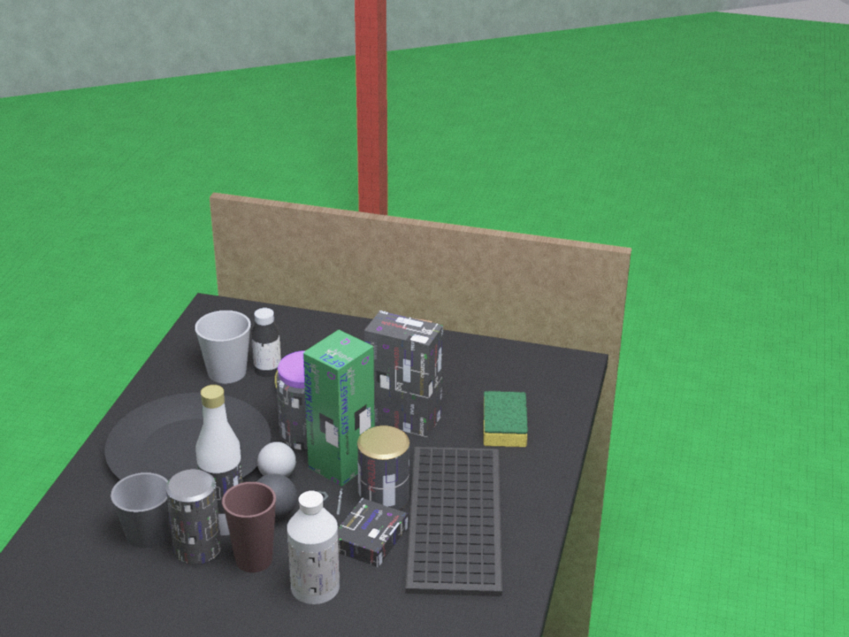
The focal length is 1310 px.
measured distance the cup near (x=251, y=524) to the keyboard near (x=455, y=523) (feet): 1.0
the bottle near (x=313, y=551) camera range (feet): 5.6
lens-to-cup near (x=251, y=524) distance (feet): 5.7
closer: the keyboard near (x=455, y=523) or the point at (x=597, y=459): keyboard near (x=455, y=523)
